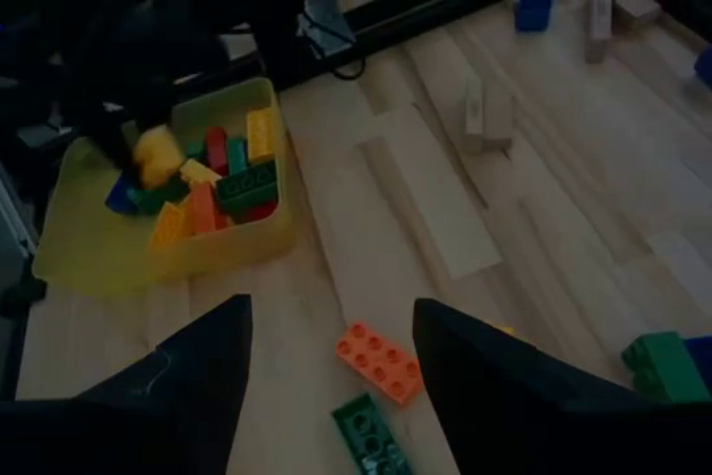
Input: For alignment with the green brick at (657,358), would you move the gripper left or right?
Output: right
Input: How much should the hand move in the plane perpendicular to the gripper's axis to point right at the yellow brick at (259,118)?
Output: 5.1 centimeters left and 1.8 centimeters up
Input: Compute the x-y correction (gripper frame, no approach) needed to point the gripper at the orange brick at (388,367).
Output: 5.4 centimeters right and 13.6 centimeters down
